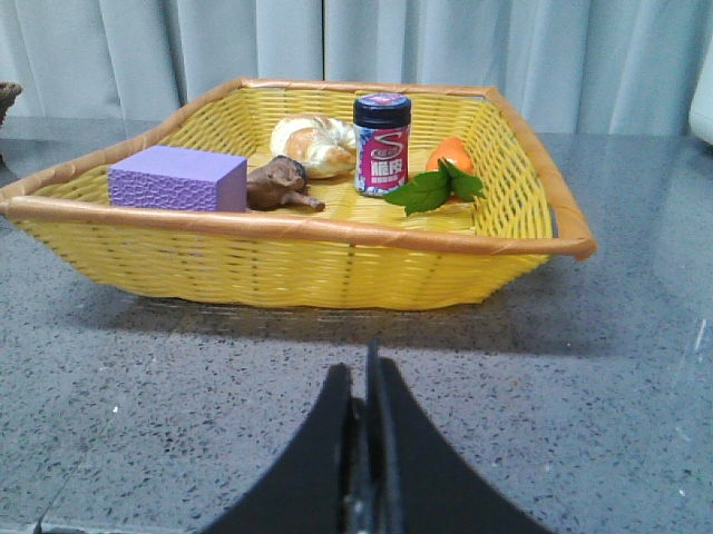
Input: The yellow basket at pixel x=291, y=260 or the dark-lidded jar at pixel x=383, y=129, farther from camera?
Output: dark-lidded jar
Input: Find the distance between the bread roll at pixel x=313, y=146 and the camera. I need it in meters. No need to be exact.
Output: 0.48
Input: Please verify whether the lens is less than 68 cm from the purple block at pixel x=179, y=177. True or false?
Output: true
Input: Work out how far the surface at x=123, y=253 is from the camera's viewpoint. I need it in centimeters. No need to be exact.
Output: 27
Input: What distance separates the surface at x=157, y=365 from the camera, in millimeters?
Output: 268
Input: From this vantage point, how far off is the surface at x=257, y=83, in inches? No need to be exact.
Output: 23
